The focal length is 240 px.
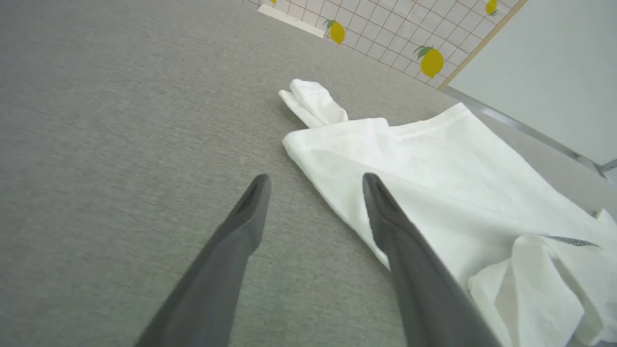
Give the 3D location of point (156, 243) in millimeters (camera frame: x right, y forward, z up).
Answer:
(-86, 131, -45)

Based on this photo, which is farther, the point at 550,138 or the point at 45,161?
the point at 550,138

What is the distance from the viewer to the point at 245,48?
0.245m

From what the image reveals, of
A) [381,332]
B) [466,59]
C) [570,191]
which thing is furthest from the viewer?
[466,59]

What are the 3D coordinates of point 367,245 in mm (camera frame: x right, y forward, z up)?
(43, 168, -58)

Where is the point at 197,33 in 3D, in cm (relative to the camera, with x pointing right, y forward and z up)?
(-11.1, 23.6, 13.2)

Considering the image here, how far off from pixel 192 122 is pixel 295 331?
0.156m

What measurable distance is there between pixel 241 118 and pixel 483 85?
116.0 centimetres

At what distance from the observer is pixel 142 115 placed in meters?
0.168

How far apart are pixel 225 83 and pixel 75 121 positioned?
10.9cm

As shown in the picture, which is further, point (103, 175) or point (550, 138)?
point (550, 138)

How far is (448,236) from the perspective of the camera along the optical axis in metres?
0.190

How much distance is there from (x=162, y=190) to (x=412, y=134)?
0.223 meters

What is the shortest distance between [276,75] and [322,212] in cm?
14.5

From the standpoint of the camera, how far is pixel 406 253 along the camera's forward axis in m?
0.070

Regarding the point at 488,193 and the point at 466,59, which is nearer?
the point at 488,193

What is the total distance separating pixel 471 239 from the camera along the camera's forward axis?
19.7 cm

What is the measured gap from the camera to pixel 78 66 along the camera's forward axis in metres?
0.175

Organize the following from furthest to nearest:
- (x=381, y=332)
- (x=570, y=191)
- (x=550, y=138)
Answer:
(x=550, y=138), (x=570, y=191), (x=381, y=332)

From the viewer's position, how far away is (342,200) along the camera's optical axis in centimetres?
17.1

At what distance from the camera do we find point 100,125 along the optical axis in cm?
15.5

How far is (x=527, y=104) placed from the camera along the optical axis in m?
0.998

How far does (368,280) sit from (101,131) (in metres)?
0.204
